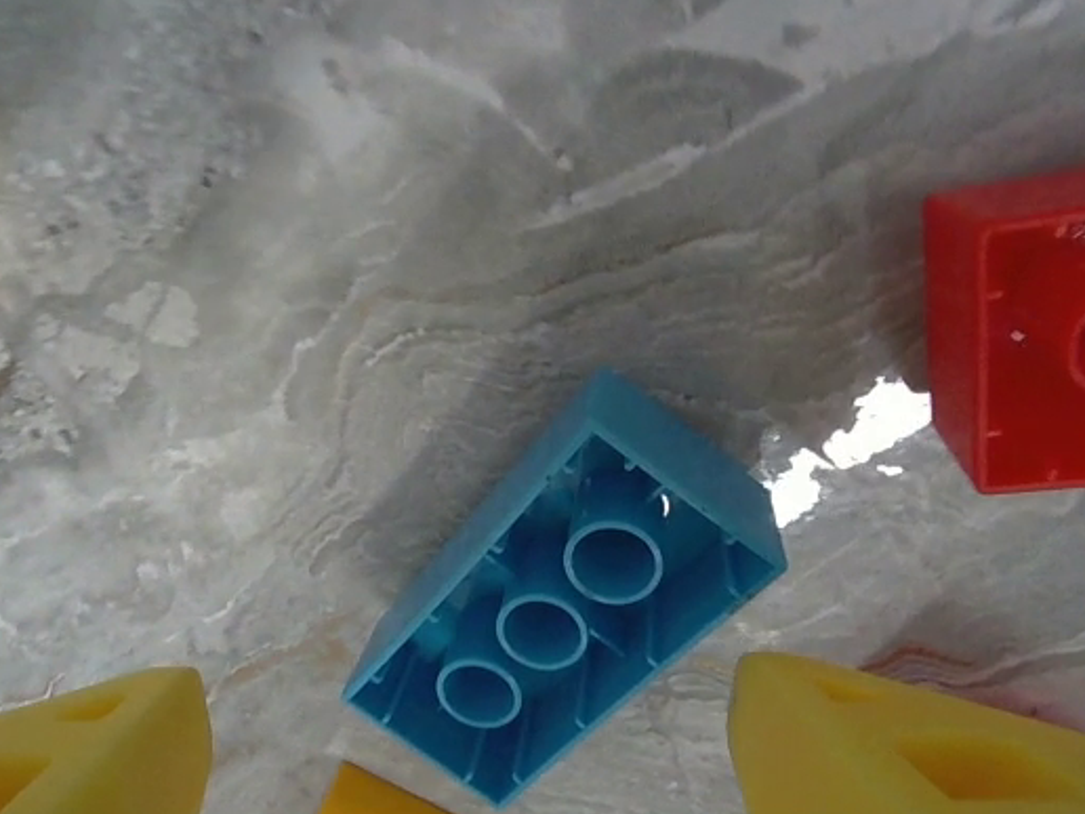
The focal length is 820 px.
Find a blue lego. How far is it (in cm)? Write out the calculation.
Pixel: (627, 535)
Opposite edges: (435, 761), (711, 447)
Size in the image = sqrt((711 - 435)^2 + (761 - 447)^2) = 418 px
Physical size: about 6.5 cm
Distance = focal length * physical size / size in the image = 820 * 6.5 / 418 = 12.8 cm
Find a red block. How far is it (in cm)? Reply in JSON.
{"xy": [1029, 291], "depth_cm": 8.5}
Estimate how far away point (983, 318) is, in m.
0.09
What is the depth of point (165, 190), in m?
0.13
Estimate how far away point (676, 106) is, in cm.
10.7
